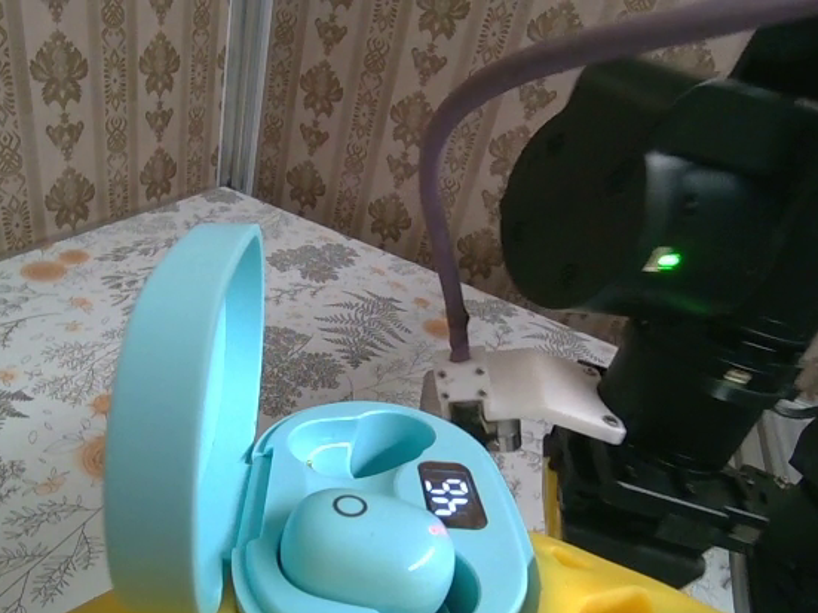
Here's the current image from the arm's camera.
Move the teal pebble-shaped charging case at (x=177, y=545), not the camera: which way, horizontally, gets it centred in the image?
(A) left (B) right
(B) right
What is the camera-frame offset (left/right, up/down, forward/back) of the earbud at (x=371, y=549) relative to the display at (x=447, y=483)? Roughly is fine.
left by 12 millimeters, down by 3 millimeters and back by 22 millimeters
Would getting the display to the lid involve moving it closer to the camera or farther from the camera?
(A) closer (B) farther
(A) closer
